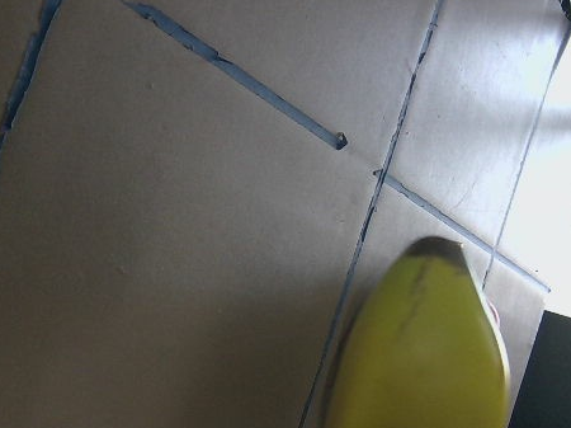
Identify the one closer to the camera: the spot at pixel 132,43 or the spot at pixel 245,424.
the spot at pixel 132,43
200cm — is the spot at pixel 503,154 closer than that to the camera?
yes
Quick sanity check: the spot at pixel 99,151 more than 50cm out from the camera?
no
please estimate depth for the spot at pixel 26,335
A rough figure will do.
approx. 36cm
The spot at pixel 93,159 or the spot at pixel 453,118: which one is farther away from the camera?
the spot at pixel 453,118
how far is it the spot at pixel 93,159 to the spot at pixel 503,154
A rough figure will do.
approx. 69cm
